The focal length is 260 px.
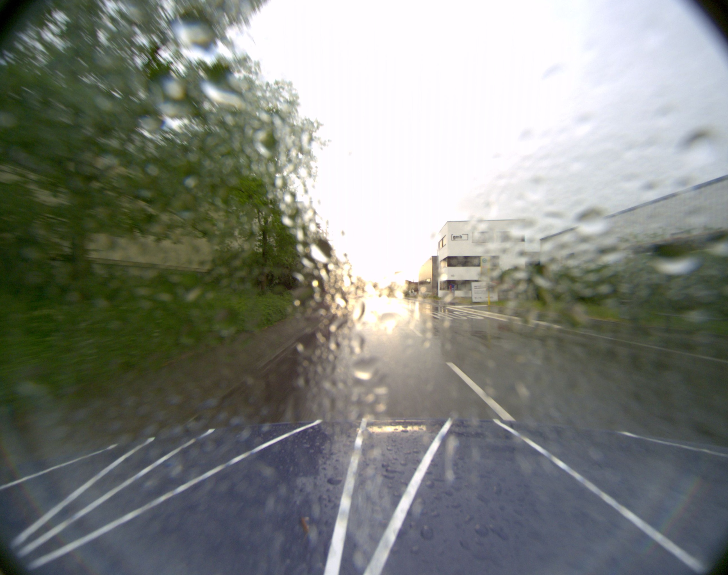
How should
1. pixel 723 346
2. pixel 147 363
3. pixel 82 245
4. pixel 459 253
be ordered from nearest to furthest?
pixel 82 245 → pixel 147 363 → pixel 723 346 → pixel 459 253

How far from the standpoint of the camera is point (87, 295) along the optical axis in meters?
4.84

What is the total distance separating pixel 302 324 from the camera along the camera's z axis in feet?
37.5

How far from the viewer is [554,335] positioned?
8599 millimetres

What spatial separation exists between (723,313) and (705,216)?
22.2 feet

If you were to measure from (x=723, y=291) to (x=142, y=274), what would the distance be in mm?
20458

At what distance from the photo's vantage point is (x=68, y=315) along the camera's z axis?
475cm

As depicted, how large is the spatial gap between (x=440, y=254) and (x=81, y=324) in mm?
47362

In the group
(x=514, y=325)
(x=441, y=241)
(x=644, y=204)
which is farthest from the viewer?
(x=441, y=241)

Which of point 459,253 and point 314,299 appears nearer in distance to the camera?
point 314,299

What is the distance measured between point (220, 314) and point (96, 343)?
12.2 feet

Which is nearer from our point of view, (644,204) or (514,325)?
(514,325)

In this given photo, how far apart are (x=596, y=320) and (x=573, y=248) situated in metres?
13.0

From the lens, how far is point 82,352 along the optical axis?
12.8ft

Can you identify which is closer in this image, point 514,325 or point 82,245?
point 82,245

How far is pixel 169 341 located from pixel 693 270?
15870mm

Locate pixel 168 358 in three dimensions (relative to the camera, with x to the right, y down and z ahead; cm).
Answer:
(-412, 144, 535)

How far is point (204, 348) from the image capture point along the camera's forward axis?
251 inches

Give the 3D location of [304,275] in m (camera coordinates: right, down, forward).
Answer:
(-4.83, -1.14, 20.15)

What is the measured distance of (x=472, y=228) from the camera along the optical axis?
129 feet

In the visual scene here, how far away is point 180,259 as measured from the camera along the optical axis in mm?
12455

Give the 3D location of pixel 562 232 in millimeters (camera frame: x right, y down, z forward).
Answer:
(16533, -4868, 21403)

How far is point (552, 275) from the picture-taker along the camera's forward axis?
1649 centimetres
